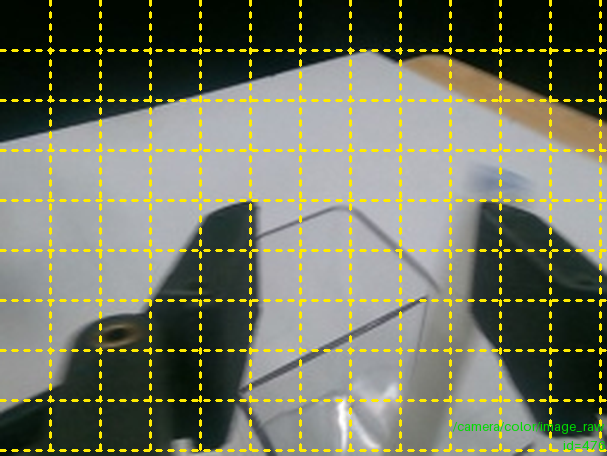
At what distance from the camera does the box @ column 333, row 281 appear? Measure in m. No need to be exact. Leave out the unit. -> 0.18
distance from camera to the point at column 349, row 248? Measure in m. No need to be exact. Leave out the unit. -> 0.18
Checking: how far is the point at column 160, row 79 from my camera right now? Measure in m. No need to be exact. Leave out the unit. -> 0.76
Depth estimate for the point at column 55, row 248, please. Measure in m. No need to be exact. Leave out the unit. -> 0.32
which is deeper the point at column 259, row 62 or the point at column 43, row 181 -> point at column 259, row 62
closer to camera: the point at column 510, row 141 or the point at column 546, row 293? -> point at column 546, row 293
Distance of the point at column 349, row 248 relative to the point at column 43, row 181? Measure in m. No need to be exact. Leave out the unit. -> 0.29
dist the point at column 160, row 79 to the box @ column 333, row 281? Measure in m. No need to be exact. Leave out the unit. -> 0.66
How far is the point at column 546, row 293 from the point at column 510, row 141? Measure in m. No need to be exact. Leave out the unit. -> 0.38
